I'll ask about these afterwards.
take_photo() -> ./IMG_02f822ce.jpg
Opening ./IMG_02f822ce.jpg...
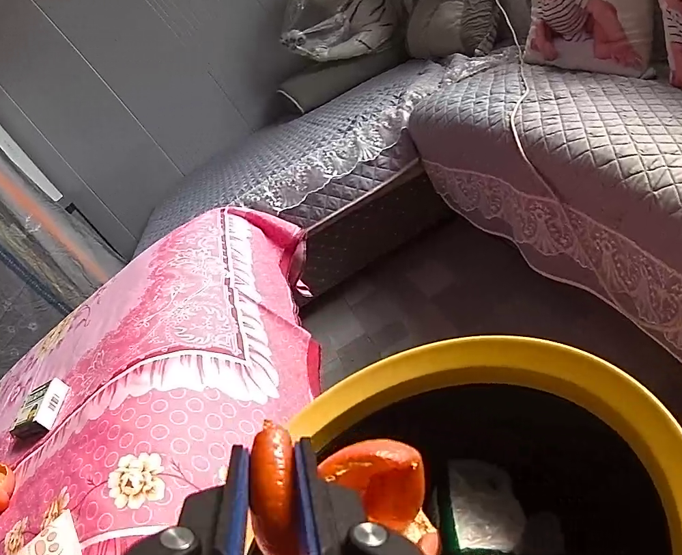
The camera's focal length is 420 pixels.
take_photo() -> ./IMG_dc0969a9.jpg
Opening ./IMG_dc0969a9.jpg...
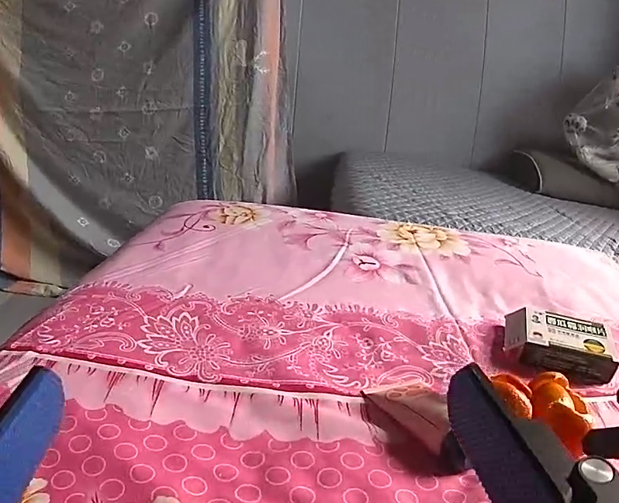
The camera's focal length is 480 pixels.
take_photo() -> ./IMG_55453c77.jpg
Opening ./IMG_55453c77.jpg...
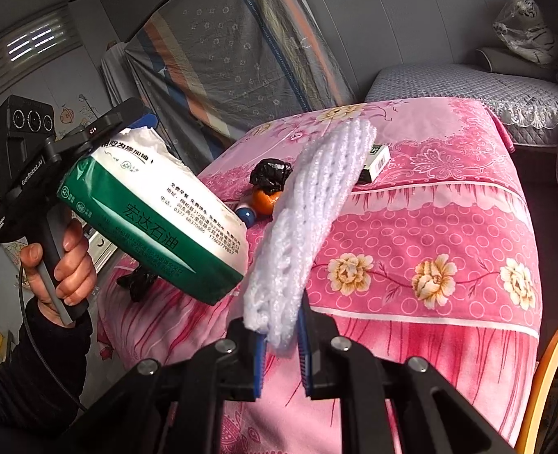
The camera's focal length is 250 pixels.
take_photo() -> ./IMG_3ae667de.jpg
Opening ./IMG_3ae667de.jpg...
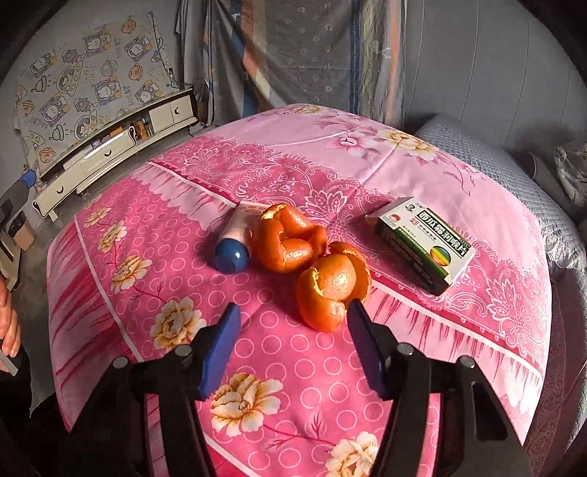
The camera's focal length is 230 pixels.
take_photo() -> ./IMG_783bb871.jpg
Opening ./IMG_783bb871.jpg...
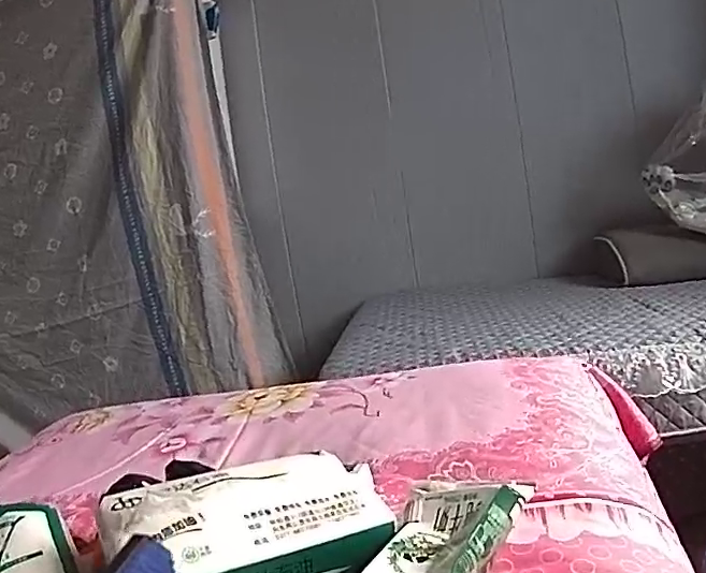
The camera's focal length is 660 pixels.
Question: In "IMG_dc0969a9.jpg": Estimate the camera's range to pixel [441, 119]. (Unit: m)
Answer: 1.94 meters

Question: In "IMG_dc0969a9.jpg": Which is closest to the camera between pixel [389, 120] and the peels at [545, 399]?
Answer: The peels at [545, 399]

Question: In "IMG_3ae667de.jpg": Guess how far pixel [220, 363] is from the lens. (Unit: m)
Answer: 0.08 meters

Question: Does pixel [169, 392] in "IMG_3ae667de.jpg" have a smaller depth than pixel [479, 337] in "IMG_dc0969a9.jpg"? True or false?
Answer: True

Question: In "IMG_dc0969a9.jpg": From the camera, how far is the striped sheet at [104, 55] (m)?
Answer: 1.33 meters

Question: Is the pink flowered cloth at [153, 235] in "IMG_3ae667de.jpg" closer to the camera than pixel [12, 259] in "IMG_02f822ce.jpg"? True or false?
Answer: True

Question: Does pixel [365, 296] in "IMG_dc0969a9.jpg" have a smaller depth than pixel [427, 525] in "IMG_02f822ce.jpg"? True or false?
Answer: False

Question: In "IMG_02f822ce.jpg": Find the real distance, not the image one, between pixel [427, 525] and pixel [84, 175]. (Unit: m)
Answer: 2.11 meters

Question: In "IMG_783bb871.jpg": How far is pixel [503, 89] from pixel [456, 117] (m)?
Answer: 0.18 meters

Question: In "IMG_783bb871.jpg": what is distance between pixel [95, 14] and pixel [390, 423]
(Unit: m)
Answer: 1.49 meters

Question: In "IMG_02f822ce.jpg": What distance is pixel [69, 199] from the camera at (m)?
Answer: 1.74 meters

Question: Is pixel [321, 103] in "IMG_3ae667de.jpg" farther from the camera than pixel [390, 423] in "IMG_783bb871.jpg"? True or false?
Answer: True

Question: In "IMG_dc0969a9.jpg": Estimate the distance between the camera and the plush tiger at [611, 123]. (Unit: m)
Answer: 1.66 meters

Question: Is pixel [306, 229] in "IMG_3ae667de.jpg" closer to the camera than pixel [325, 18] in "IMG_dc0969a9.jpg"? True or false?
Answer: True

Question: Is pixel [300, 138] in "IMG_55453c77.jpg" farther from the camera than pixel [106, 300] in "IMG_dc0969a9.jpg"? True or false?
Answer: True

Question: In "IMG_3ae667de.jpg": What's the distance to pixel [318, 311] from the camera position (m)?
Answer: 0.15 meters

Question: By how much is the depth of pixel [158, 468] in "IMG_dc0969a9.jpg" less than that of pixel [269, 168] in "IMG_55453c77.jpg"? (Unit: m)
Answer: 0.10 meters

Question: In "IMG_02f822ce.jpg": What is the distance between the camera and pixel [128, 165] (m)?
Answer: 1.79 meters

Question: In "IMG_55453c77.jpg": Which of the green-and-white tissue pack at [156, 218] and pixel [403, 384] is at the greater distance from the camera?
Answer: The green-and-white tissue pack at [156, 218]

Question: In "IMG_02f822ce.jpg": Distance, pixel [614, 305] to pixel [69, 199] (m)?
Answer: 2.14 meters

